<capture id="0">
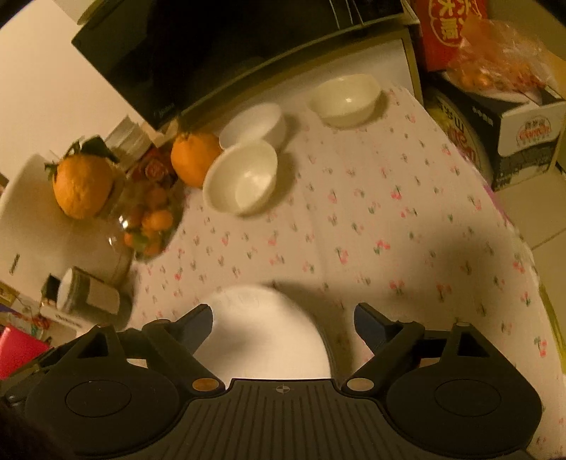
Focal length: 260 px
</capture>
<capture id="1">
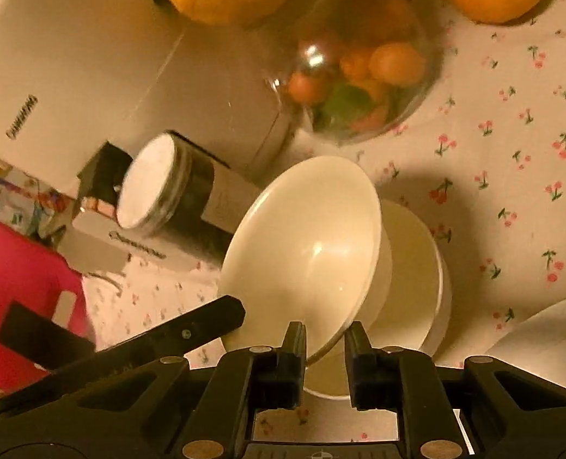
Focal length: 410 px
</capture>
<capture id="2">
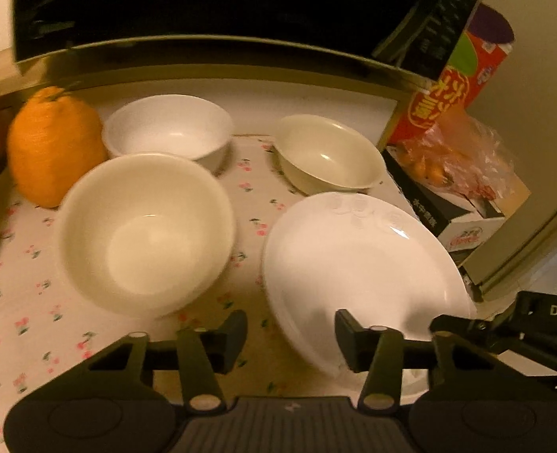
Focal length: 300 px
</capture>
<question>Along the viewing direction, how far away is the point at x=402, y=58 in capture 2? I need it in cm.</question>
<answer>25.6</answer>
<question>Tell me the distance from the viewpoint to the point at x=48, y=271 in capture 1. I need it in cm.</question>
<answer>58.0</answer>
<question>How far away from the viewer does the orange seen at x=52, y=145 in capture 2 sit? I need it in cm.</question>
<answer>15.8</answer>
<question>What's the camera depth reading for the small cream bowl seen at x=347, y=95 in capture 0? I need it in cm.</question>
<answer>36.2</answer>
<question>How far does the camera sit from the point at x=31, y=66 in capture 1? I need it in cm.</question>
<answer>22.7</answer>
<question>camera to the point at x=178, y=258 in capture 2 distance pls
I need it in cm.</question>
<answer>20.2</answer>
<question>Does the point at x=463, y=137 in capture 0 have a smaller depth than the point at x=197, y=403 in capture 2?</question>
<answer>Nope</answer>
